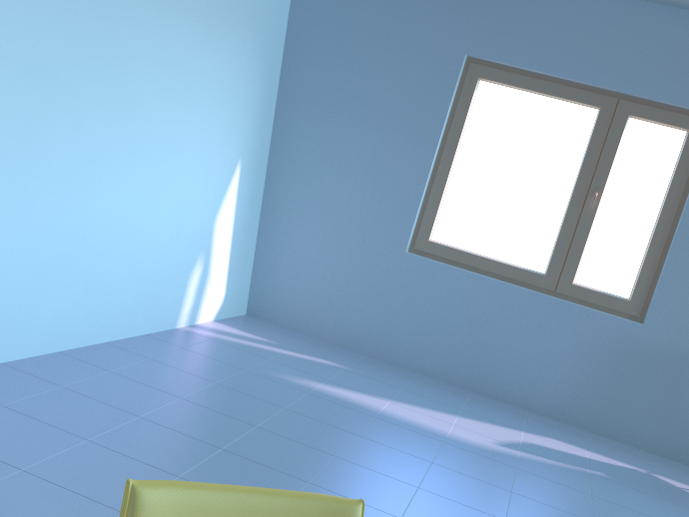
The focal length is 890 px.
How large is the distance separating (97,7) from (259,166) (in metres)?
2.23

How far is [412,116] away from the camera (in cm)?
559

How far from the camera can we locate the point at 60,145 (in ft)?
11.3

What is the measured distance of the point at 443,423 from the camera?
459cm

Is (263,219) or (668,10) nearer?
(668,10)

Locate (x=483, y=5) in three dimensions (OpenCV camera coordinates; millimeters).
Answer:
(837, -1527, 5467)

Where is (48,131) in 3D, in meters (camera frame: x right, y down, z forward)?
(-1.13, -0.49, 3.35)

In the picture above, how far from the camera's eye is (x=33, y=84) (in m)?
3.19

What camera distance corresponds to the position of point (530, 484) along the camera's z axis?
157 inches

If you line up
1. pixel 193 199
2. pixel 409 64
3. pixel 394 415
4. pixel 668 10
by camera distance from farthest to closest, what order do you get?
1. pixel 409 64
2. pixel 668 10
3. pixel 193 199
4. pixel 394 415

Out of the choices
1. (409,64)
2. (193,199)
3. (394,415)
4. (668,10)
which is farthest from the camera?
(409,64)

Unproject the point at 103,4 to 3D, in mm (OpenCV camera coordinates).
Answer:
(-975, -1027, 3569)

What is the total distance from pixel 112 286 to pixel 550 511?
2204 mm

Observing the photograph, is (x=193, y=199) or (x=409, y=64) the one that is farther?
(x=409, y=64)

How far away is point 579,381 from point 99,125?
10.7 feet

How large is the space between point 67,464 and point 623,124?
3.91 metres

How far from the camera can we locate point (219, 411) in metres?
3.70

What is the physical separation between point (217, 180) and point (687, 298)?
281cm

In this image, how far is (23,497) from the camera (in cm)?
243

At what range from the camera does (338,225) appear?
5.73 m

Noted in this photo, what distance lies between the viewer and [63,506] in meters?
2.44

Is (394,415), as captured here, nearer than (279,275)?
Yes

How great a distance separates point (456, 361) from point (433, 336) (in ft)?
0.69
